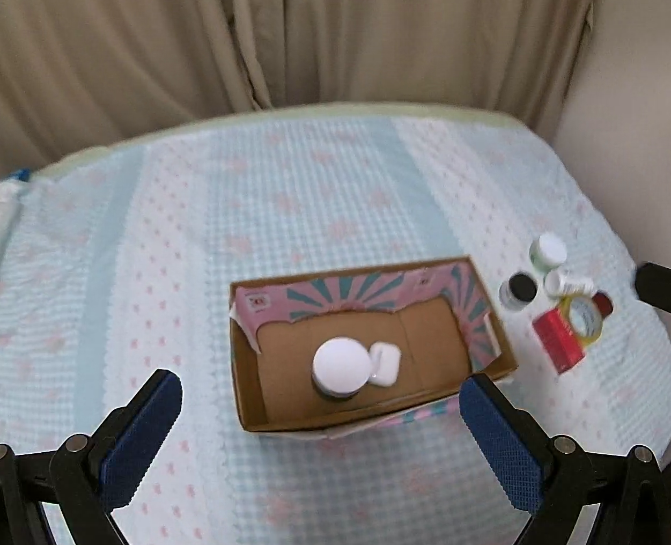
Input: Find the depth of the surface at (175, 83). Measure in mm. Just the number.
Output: 645
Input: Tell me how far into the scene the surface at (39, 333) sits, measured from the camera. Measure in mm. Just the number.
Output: 392
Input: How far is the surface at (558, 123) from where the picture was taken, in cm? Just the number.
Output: 81.3
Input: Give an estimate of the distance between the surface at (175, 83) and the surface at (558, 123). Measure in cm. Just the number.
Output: 112.6
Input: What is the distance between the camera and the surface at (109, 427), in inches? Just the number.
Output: 2.6
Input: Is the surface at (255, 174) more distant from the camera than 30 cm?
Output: yes
